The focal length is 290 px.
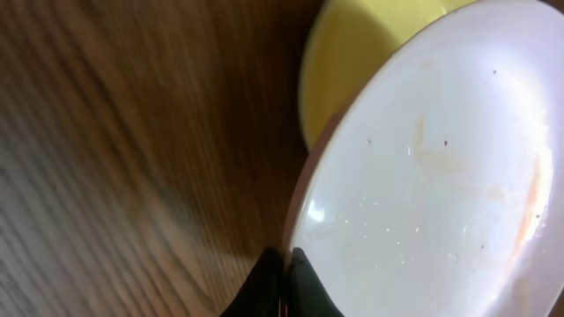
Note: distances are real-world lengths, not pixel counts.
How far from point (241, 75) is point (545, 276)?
0.700ft

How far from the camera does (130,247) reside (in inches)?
6.46

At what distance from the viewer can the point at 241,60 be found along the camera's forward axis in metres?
0.174

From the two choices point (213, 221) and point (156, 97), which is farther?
point (213, 221)

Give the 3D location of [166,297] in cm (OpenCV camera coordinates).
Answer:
(-7.3, 8.6, 17.8)

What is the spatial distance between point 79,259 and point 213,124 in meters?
0.104

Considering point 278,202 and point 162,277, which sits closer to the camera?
point 162,277

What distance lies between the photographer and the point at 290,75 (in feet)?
0.624

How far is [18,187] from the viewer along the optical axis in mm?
137

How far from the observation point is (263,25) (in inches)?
6.96

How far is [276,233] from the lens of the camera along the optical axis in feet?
0.675

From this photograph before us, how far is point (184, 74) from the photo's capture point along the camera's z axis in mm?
161

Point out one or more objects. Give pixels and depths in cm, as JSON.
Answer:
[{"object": "yellow plate", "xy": [370, 53], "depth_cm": 20.7}]

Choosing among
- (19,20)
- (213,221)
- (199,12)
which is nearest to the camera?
(19,20)

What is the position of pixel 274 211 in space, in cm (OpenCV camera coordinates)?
(-0.6, 3.7, 20.2)

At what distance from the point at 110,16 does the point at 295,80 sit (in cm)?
10.9

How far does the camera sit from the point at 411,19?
214mm

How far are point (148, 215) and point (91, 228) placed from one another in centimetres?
2.9
